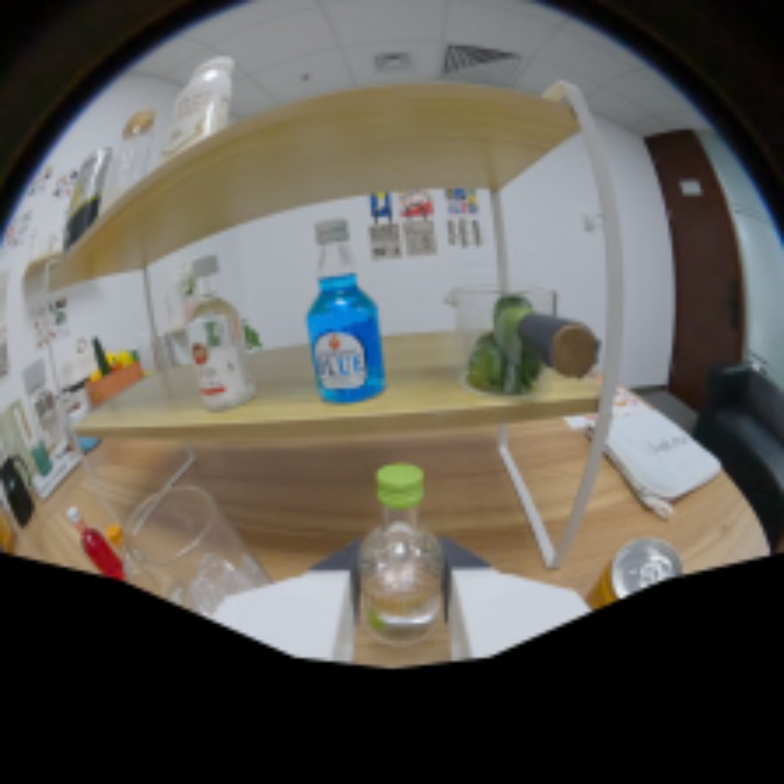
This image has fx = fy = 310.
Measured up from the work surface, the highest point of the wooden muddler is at 20 cm.
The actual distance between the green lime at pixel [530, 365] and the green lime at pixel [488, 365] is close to 2 cm.
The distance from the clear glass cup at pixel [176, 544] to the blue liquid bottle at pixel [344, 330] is 16 cm.
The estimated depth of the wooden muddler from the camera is 9 cm.
